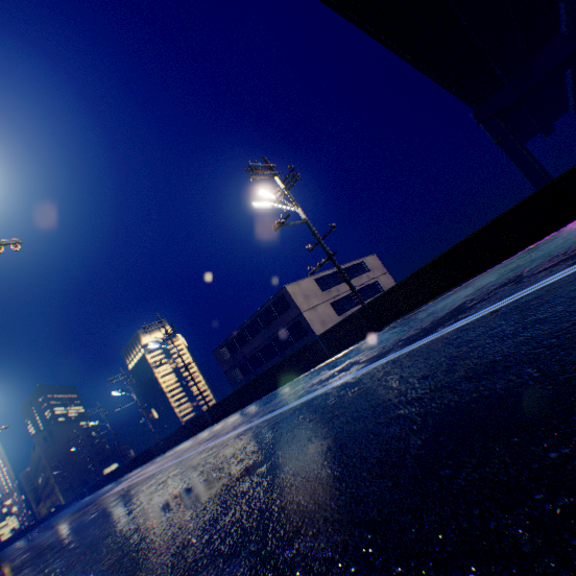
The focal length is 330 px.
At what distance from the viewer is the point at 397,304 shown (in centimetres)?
1419

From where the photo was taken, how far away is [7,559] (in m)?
18.3

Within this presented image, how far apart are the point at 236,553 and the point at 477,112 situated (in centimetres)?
4921

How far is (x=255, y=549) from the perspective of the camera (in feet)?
7.07

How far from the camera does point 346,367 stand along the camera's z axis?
353 inches

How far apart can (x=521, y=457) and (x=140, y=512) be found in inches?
287

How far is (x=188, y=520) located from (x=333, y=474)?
233 cm

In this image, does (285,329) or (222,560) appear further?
(285,329)

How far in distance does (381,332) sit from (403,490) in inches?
482

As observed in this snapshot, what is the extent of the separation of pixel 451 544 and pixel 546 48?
49.5m

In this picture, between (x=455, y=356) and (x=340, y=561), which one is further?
(x=455, y=356)

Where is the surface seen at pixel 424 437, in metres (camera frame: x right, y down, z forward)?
(0.94, 1.05, 2.29)

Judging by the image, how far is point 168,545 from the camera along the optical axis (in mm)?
3328

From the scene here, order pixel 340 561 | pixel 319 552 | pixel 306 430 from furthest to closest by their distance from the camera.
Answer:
pixel 306 430, pixel 319 552, pixel 340 561

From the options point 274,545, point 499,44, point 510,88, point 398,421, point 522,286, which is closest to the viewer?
point 274,545

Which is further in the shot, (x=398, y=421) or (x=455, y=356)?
(x=455, y=356)

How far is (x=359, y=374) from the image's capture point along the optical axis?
6.67 metres

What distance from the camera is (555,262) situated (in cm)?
565

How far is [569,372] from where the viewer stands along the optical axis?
2.02 meters

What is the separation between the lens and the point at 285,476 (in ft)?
10.7

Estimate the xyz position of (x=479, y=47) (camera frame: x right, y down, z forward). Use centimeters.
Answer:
(1507, -1887, 2784)

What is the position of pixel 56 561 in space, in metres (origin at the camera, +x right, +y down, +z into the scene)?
(-4.93, 5.86, 6.69)

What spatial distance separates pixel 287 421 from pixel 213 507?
2.85 m
